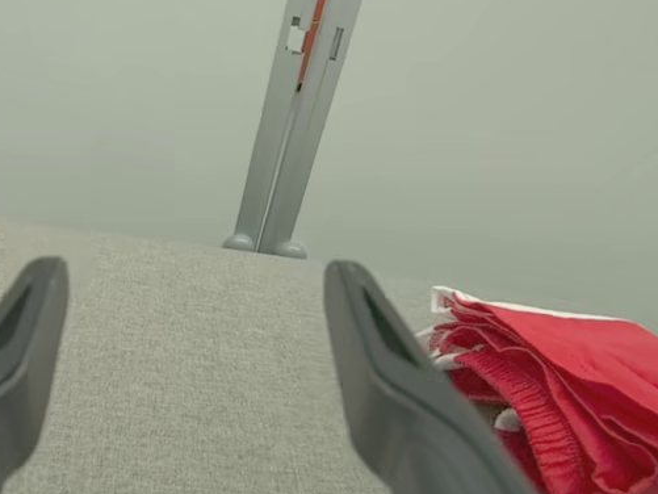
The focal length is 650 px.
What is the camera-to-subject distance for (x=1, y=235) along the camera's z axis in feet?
1.304

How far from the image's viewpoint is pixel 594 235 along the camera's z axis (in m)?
0.902

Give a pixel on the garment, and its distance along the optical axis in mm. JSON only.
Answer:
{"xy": [648, 425], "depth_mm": 286}

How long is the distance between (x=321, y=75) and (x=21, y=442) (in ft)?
2.271

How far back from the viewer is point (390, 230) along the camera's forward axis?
84.0 cm

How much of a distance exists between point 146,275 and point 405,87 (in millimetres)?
456

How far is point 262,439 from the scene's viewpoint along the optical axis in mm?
294

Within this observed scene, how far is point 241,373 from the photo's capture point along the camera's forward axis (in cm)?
33.2

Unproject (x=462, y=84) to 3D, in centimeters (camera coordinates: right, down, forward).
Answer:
(14.5, -18.3, 77.4)

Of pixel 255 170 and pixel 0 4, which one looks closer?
pixel 0 4

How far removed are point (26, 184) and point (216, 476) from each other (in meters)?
0.564

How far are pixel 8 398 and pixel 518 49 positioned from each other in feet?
2.541

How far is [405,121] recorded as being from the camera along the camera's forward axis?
779 millimetres

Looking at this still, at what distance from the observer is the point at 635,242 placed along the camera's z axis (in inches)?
36.13

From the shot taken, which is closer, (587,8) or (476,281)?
(587,8)

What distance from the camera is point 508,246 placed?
884 mm

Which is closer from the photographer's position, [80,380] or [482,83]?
[80,380]

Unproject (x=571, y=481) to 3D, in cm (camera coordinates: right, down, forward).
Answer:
(9.4, 9.3, 28.1)
